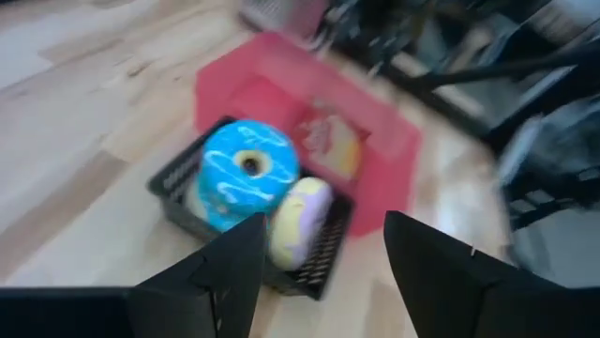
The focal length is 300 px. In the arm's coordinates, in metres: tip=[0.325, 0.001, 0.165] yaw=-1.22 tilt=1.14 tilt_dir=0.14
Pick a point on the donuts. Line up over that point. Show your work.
Donuts: at (246, 174)
Going straight down, the gripper lands: below the image
Error right in the image ≈ -0.016 m
Error up in the image ≈ 0.102 m
Image right, in the arm's axes = (cos(yaw), sin(yaw)) = (cos(-1.22), sin(-1.22)) = (0.344, -0.939)
Image up, in the arm's axes = (-sin(yaw), cos(yaw)) = (0.939, 0.344)
Move = error right · image right + error up · image up = -0.016 · (0.344, -0.939) + 0.102 · (0.939, 0.344) = (0.090, 0.050) m
Target = tip + move = (0.325, 0.001) + (0.090, 0.050) = (0.415, 0.051) m
Distance to move = √(0.090² + 0.050²) = 0.103 m
Lined up before moving (within 0.02 m)? 0.103 ≥ 0.02, so no
